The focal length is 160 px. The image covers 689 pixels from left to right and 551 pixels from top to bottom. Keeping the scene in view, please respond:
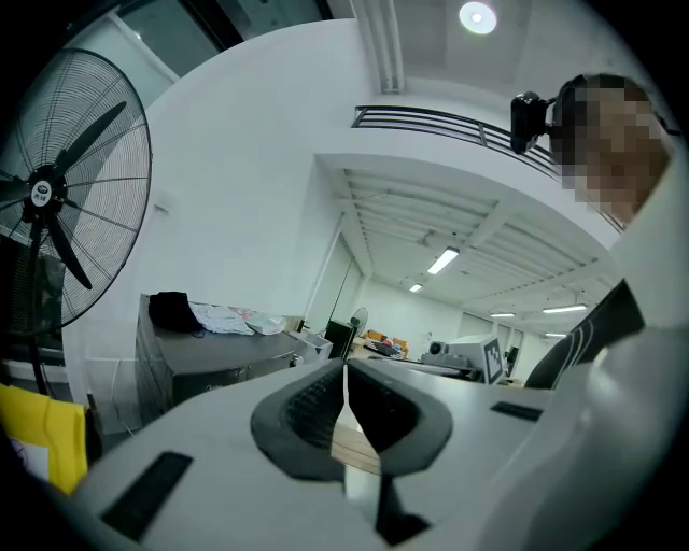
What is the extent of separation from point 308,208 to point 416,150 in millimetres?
1232

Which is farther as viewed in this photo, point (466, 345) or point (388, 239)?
point (388, 239)

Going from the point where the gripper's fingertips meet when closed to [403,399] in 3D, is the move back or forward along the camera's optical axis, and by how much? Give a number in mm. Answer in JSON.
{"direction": "back", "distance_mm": 51}

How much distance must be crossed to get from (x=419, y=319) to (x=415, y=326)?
0.942ft

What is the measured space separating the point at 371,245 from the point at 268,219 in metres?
2.994

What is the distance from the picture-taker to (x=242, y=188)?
932 mm

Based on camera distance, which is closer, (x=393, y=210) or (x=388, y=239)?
(x=393, y=210)

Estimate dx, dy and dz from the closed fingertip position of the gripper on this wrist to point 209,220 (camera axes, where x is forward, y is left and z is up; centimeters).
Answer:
(68.9, 82.9, 40.6)

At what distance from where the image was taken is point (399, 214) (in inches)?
94.66

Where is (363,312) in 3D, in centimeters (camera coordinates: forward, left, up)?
(361.1, -44.8, -79.9)

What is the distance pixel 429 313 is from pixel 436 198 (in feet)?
13.729

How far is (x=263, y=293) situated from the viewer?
1.456m

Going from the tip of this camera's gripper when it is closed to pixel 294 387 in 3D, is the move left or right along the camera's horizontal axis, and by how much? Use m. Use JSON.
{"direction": "left", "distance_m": 0.032}

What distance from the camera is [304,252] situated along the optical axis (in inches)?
75.33

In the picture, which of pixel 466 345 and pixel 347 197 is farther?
pixel 347 197

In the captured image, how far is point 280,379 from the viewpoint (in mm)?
77

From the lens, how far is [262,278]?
139.1 cm

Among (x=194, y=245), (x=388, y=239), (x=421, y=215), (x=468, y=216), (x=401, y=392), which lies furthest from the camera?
(x=388, y=239)

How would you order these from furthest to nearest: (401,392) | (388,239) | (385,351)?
(385,351)
(388,239)
(401,392)

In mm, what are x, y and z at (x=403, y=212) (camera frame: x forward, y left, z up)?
(2326, -920, 1005)

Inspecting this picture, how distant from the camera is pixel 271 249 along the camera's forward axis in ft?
4.607

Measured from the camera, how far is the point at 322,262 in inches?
96.53

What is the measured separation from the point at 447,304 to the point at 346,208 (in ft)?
15.882

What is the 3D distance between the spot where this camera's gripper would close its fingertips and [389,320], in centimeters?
544.1

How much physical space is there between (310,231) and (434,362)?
75.06 inches

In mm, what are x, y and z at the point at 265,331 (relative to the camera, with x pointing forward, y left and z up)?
(651, 341, -239)

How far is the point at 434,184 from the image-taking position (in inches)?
63.40
